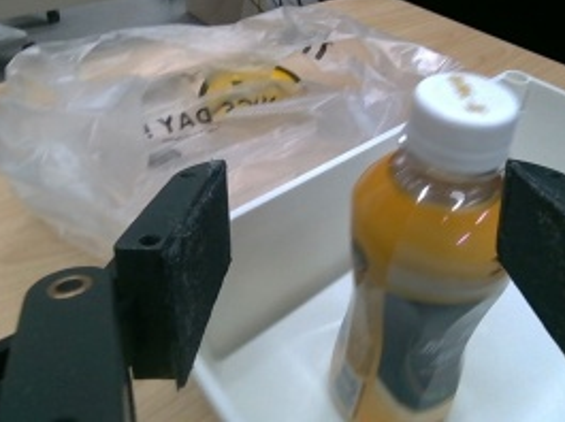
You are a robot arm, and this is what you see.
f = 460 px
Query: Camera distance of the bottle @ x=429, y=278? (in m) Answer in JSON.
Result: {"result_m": 0.135}
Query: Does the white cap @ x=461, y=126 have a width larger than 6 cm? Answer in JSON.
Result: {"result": false}
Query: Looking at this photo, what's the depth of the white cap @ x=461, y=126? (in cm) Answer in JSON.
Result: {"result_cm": 12.0}
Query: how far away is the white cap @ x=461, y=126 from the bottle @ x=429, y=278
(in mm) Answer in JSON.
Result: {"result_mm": 46}
